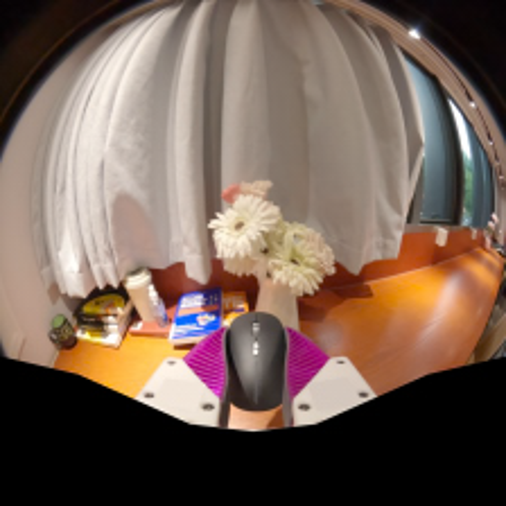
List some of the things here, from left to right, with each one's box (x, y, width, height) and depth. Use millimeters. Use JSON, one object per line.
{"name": "white bottle", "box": [122, 269, 32, 52], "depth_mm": 466}
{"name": "white bottle", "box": [149, 285, 20, 43], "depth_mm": 491}
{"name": "blue book", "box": [169, 289, 55, 57], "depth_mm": 526}
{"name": "white flower", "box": [208, 194, 74, 66], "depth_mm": 322}
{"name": "pink flower", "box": [221, 183, 21, 20], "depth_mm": 369}
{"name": "white flower", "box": [224, 258, 34, 18], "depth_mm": 378}
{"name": "yellow snack package", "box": [224, 291, 24, 37], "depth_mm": 597}
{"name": "white vase", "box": [255, 276, 45, 54], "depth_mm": 429}
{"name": "white flower", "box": [269, 242, 54, 54], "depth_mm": 332}
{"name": "white flower", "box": [285, 224, 49, 52], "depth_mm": 355}

